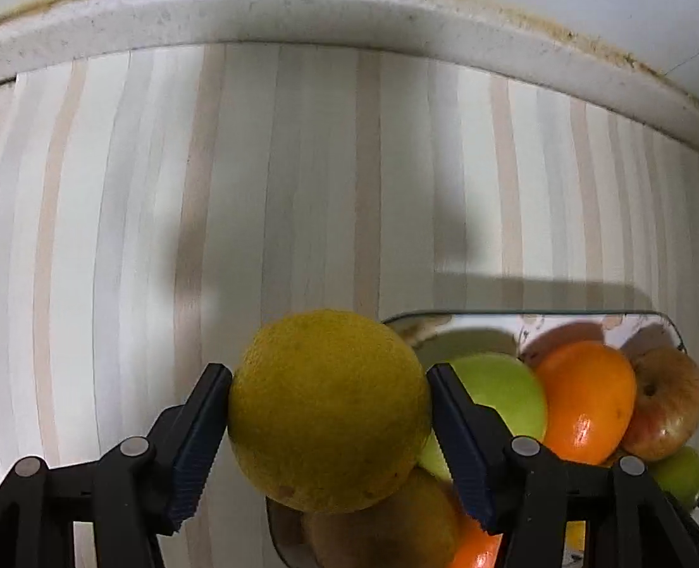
Input: distance from camera to pixel x=486, y=211 in cm? A rough figure will do.
Output: 19
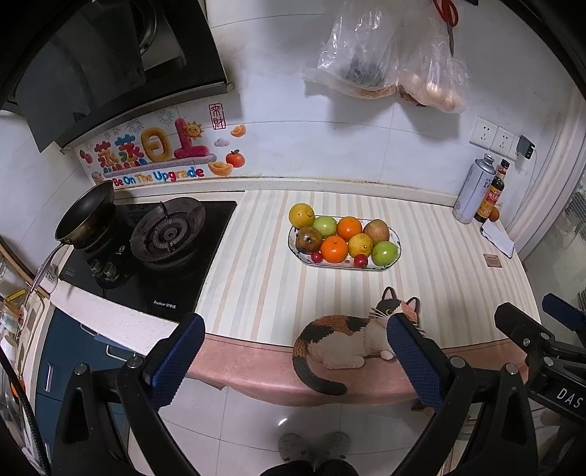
Input: distance from camera to pixel x=137, y=155 in cm? A rough figure will do.
Output: 62
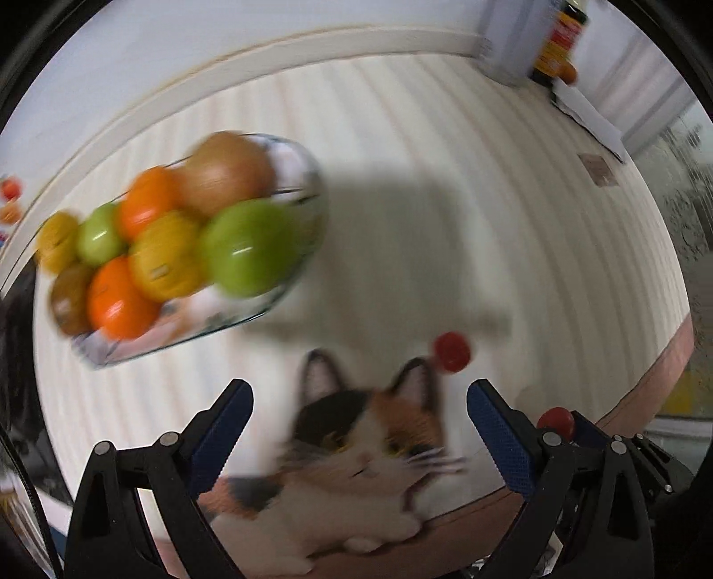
Input: distance from camera to pixel x=413, y=389 in cm? A rough figure will do.
Output: 17
